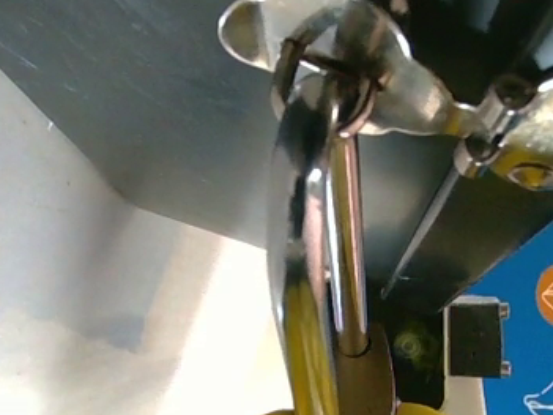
In camera coordinates, the spot at pixel [145, 160] has a depth of 5.3 inches.
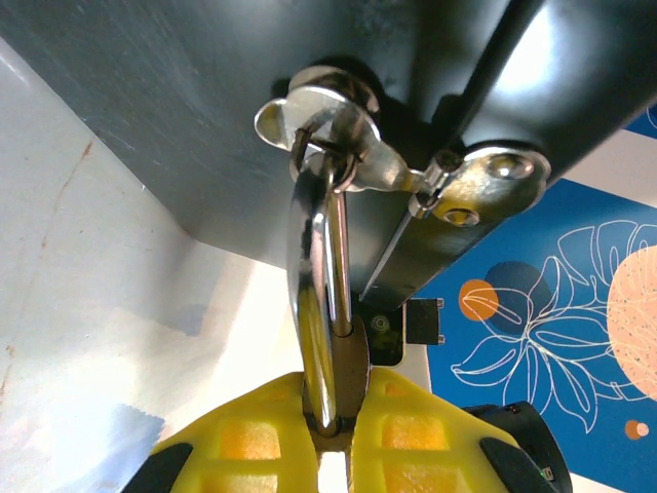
In camera coordinates, the latch near [349, 113] has a depth of 2.3 inches.
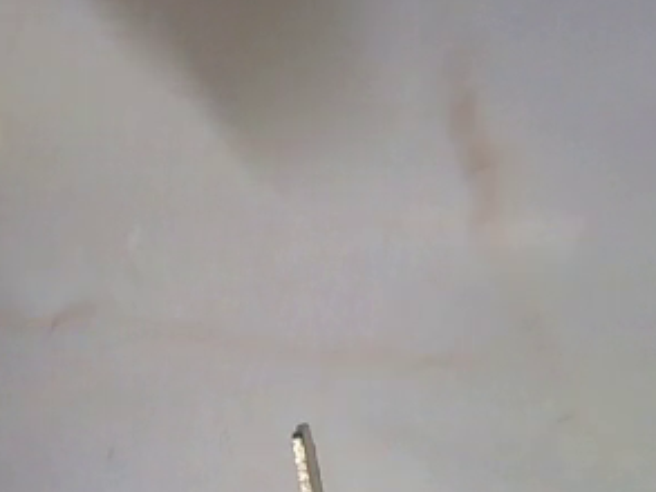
In camera coordinates, the spot at pixel [113, 19] has a depth of 4.6 inches.
